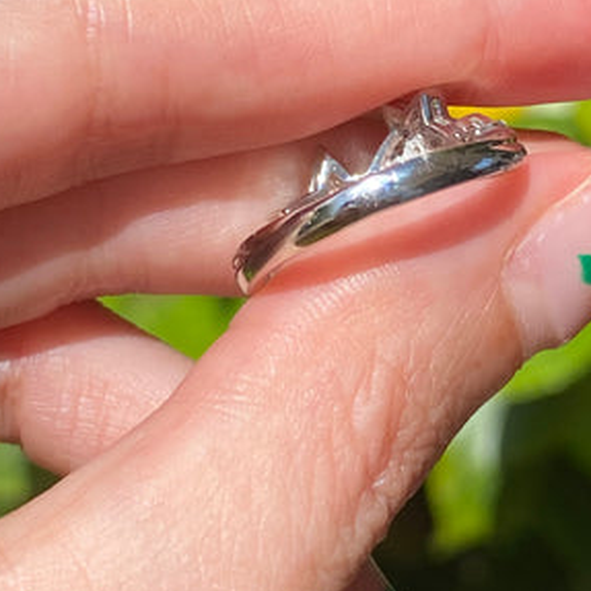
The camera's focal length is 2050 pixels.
**Question:** How far away from the viewer does the silver ring at (x=384, y=182) sit? Answer in millimeters.
**Answer:** 134 mm

**Question:** Tell me if the spot at (x=250, y=15) is nearer to the camera than 400 mm.
**Answer:** yes

**Question:** how far away is the spot at (x=585, y=272) from the camera in this shot
Answer in millimeters.
**Answer:** 138 mm

